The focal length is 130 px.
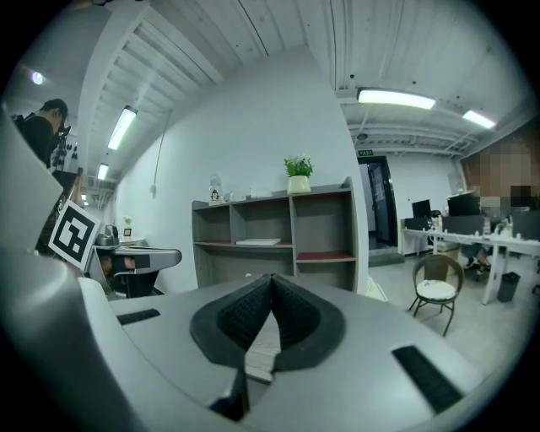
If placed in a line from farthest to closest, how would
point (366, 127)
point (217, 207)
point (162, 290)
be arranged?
point (366, 127)
point (162, 290)
point (217, 207)

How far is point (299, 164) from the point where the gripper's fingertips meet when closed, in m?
0.499

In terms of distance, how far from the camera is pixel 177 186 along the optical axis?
1.004 m

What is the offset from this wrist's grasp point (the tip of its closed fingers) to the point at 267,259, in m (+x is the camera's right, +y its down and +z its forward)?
(-0.019, 0.195, 0.572)

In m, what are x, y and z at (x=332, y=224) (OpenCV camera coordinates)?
(0.294, 0.051, 0.579)

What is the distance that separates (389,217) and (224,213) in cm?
369.7

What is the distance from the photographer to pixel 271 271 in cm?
66.8

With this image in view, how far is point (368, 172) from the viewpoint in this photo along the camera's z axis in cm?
314.8

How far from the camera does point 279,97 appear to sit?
701mm

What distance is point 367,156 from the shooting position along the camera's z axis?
2.252 meters

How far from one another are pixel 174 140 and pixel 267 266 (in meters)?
1.638

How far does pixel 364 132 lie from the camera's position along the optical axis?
182.8 centimetres

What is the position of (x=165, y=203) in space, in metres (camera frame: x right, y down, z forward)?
(-1.074, -0.107, 1.073)

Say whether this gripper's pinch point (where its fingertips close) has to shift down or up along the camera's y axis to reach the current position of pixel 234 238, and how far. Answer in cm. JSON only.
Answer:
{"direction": "down", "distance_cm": 6.8}

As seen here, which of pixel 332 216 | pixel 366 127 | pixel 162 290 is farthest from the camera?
pixel 366 127

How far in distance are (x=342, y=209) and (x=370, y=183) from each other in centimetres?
367.0

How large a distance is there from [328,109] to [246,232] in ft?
2.927

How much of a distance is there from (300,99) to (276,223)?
2.683ft

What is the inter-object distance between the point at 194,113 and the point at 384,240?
14.991 ft

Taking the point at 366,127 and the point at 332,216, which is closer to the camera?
the point at 332,216

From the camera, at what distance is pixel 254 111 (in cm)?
75.9

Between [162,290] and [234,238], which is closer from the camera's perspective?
[234,238]

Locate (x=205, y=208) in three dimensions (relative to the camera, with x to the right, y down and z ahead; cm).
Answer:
(-39.4, -3.3, 70.7)

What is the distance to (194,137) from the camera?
0.971 metres

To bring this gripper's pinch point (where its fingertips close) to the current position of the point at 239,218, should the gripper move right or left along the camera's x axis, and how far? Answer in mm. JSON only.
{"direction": "left", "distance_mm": 170}

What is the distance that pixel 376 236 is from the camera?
3.029 meters

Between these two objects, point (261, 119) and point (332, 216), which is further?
point (261, 119)
